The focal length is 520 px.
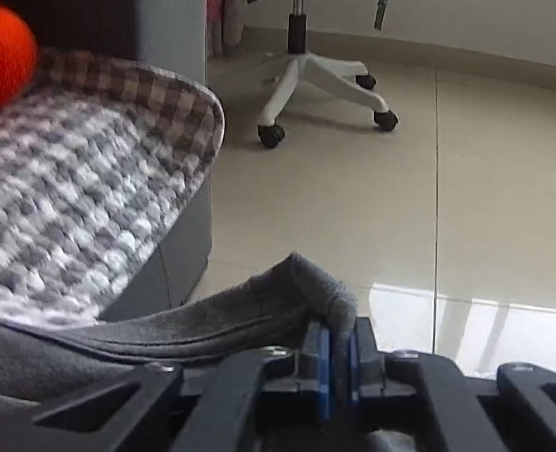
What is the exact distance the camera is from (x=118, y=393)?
0.279 ft

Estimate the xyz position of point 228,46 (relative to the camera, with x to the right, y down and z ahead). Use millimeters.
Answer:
(-201, -683, 1929)

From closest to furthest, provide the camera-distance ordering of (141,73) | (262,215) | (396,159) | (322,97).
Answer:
(141,73), (262,215), (396,159), (322,97)

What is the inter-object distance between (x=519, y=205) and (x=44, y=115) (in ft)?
3.290

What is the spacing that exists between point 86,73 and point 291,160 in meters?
0.744

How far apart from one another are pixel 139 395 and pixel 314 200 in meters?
1.025

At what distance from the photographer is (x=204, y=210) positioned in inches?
31.53

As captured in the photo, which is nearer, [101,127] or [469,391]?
[469,391]

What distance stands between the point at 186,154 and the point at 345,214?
594 mm

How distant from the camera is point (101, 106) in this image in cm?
51.0

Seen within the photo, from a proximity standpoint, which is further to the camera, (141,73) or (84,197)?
(141,73)

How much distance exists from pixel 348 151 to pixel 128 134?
0.853 meters

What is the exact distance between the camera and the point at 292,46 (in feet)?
4.658

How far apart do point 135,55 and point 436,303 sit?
2.008 ft

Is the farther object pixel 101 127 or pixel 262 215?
pixel 262 215

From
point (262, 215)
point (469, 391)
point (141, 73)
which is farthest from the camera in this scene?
point (262, 215)

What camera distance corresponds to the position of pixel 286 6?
1.847m

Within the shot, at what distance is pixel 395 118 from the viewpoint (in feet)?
4.497

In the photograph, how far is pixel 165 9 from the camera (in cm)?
54.5

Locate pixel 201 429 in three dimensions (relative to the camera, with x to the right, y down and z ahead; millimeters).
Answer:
(-12, 30, 72)

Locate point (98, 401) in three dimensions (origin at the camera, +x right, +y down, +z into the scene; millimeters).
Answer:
(-31, 30, 82)

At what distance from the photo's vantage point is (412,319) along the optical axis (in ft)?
2.670

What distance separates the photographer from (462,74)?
6.017ft
